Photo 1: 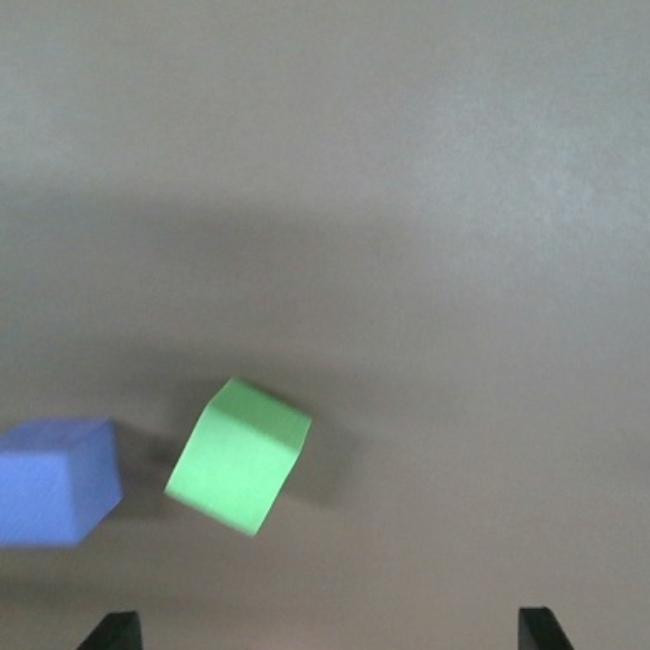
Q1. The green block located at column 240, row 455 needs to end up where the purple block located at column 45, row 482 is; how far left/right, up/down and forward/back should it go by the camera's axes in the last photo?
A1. left by 11.6 centimeters; down by 1.7 centimeters; forward by 0.7 centimeters

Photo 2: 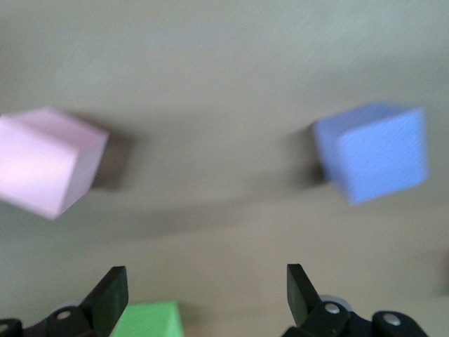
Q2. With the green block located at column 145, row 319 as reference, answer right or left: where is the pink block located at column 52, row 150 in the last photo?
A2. left

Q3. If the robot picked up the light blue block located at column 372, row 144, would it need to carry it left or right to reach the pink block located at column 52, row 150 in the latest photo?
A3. left

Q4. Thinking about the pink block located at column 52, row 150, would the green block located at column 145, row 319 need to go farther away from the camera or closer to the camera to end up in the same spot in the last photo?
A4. closer

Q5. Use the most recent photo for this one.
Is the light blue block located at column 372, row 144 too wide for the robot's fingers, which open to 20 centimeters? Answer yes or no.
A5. no

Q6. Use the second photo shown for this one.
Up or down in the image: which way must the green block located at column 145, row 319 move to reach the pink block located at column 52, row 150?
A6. up

